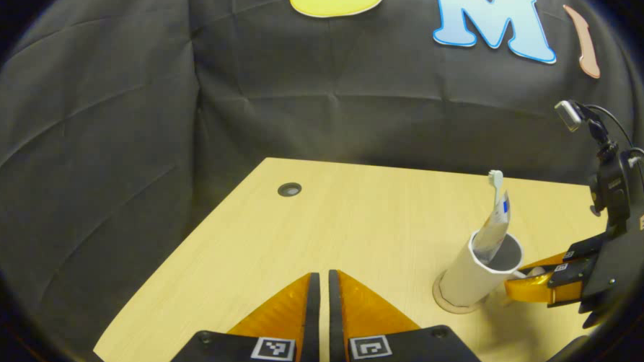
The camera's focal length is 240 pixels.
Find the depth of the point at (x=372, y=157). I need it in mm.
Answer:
Depth: 709 mm.
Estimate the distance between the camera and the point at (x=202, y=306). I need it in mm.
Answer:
The point at (x=202, y=306) sits about 239 mm away.
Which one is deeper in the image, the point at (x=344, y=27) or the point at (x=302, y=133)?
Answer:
That would be the point at (x=302, y=133).
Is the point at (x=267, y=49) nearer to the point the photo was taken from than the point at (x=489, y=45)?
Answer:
No
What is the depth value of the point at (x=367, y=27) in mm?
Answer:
511 mm from the camera.
